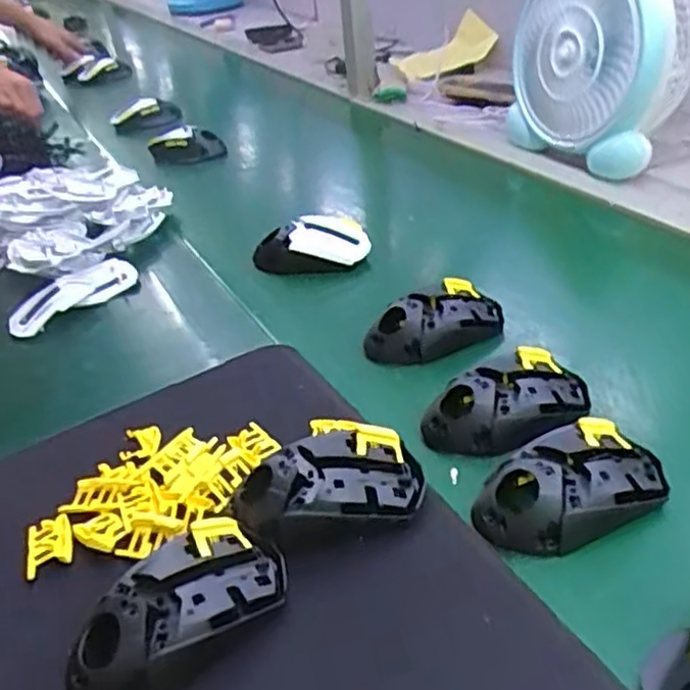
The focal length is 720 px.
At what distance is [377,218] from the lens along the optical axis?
0.94m

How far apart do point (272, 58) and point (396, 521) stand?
1462 mm

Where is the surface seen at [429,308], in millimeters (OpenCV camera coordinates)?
(69, -30, 590)

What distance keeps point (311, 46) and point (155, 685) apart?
55.61 inches

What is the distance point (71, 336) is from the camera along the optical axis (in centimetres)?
67.0

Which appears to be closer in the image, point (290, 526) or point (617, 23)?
point (290, 526)

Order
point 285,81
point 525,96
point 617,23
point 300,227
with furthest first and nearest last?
point 285,81 > point 525,96 > point 617,23 > point 300,227

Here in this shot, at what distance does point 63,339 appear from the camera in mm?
675

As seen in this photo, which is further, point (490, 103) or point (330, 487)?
point (490, 103)

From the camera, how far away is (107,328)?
69.3cm

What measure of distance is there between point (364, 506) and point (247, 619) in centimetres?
8.9

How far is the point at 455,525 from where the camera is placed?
16.41 inches

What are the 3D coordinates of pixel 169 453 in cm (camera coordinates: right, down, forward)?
(-11.7, 7.3, 48.3)

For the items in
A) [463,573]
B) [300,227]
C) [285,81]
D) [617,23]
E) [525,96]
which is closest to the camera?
[463,573]

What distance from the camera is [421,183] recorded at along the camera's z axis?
99.4 cm

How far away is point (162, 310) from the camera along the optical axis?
0.70 m

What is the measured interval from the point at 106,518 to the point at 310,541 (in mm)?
138

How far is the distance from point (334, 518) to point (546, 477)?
12.2 centimetres

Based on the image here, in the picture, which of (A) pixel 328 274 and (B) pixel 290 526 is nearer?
(B) pixel 290 526

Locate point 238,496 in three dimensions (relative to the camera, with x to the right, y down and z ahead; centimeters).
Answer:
(-6.6, 9.3, 44.4)

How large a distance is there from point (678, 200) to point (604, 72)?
0.538 ft

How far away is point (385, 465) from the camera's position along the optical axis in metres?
0.43

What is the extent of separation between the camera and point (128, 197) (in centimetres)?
86.4
